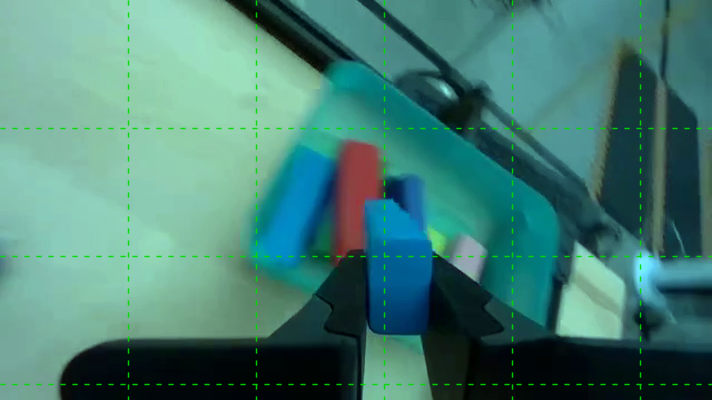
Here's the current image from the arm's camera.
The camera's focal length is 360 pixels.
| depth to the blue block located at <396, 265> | 8.3 centimeters |
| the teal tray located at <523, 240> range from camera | 26.8 centimeters |
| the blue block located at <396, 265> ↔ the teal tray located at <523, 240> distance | 21.8 centimeters |
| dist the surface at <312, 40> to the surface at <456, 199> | 16.4 centimeters |
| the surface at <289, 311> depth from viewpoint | 21.9 centimeters |
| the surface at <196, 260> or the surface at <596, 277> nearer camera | the surface at <196, 260> |
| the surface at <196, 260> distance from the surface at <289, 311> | 6.2 centimeters |
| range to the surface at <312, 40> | 25.7 centimeters |
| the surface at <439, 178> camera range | 28.0 centimeters |
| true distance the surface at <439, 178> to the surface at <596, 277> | 22.0 centimeters |
